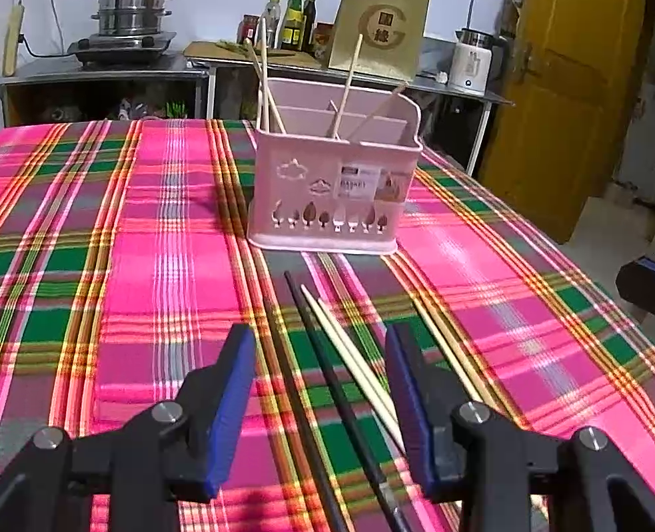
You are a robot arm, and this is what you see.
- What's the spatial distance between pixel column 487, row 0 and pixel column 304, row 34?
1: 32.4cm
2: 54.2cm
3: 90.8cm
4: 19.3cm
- 3
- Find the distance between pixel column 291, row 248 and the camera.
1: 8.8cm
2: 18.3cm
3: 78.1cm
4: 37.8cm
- 4
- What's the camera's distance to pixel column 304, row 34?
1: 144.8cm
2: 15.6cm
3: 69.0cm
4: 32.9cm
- 1
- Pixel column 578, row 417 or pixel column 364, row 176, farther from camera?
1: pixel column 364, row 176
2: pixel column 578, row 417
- 1
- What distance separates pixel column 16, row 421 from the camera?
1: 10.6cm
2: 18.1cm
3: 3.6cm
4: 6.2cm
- 2
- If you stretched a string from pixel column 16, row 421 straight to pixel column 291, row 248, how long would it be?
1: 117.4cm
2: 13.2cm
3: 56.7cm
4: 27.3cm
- 4
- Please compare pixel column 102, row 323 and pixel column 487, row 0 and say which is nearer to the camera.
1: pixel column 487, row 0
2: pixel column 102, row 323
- 2
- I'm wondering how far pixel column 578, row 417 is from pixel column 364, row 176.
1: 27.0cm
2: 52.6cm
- 1
